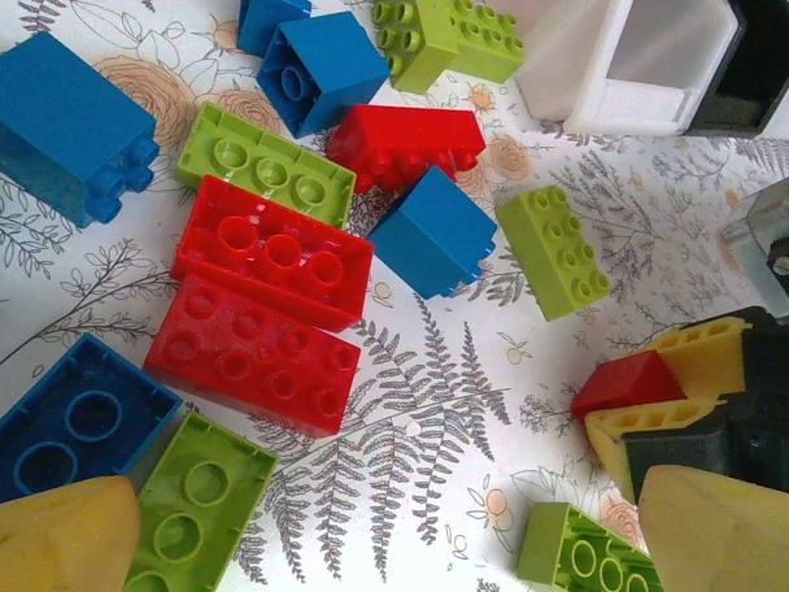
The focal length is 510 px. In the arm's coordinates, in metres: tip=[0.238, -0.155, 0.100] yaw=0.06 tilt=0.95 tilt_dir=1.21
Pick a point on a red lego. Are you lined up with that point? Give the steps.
Red lego: pixel (627, 381)
Where the gripper would land if lowered straight down: (256, 508)
Gap right in the image ≈ 0.160 m
Gap up in the image ≈ 0.052 m
Image right, in the arm's axes = (cos(yaw), sin(yaw)) = (cos(0.06), sin(0.06)) = (0.998, 0.060)
Image up, in the arm's axes = (-sin(yaw), cos(yaw)) = (-0.060, 0.998)
Move = gap right * image right + gap up * image up = 0.160 * (0.998, 0.060) + 0.052 * (-0.060, 0.998) = (0.157, 0.061) m
Target = tip + move = (0.238, -0.155) + (0.157, 0.061) = (0.395, -0.094) m
Length of the move = sqrt(0.157^2 + 0.061^2) = 0.168 m
Lined up (within 0.02 m)? 0.168 >= 0.02, so no
